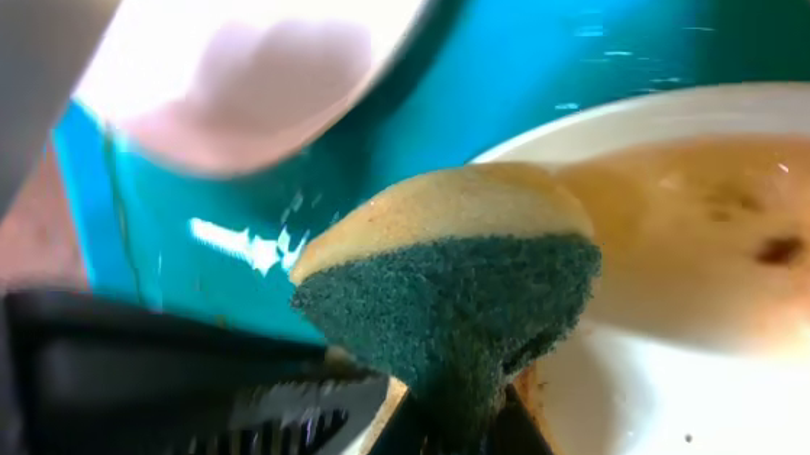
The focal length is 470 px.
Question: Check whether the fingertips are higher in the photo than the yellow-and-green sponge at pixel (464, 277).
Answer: no

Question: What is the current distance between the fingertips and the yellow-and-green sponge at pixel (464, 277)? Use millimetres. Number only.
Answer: 38

